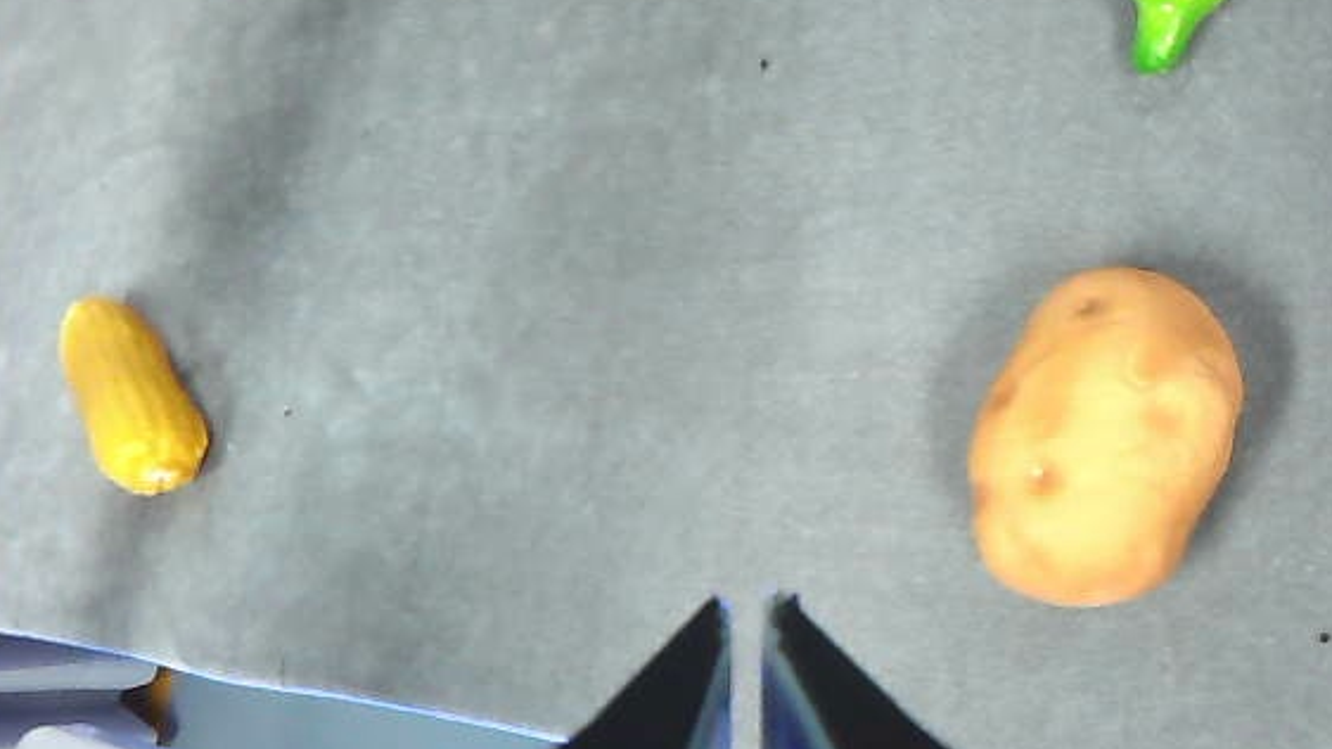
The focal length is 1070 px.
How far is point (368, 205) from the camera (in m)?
0.503
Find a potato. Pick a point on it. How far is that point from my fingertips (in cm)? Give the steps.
Where the fingertips would meet: at (757, 622), depth ≈ 13.4 cm
Potato: at (1108, 437), depth ≈ 26.5 cm
Ahead = object depth - fingertip depth = 26.5 - 13.4 = 13.1 cm
Right of the fingertips ≈ 8.7 cm
Down from the fingertips ≈ -2.1 cm
Distance = sqrt(ahead^2 + right^2 + down^2) = sqrt(13.1^2 + 8.7^2 + (-2.1)^2) = 15.9 cm
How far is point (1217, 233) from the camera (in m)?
0.317
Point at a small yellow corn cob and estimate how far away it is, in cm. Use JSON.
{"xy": [136, 397], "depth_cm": 51.1}
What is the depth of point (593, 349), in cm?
42.4
